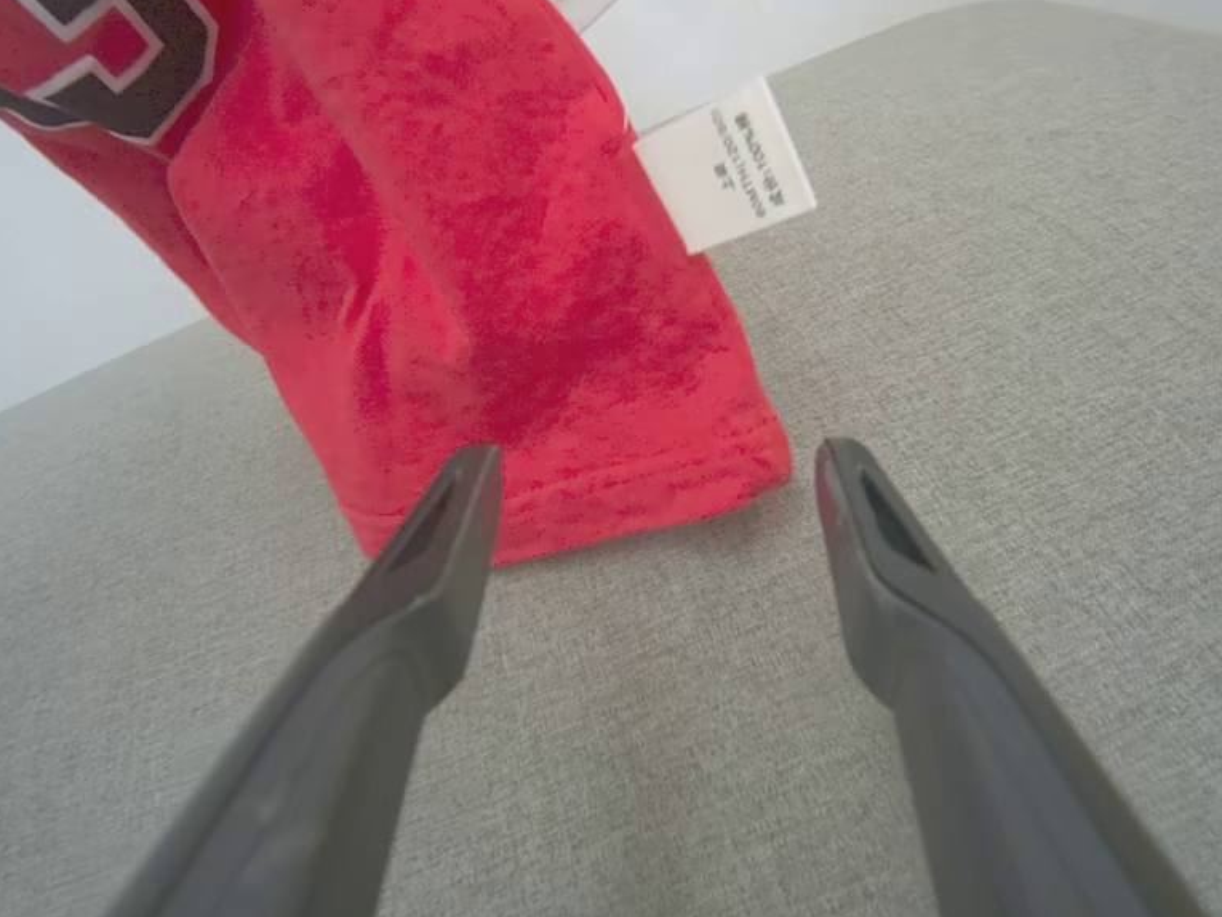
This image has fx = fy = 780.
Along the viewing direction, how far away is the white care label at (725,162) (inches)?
Close to 6.0 inches.

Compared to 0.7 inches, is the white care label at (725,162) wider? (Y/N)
Y

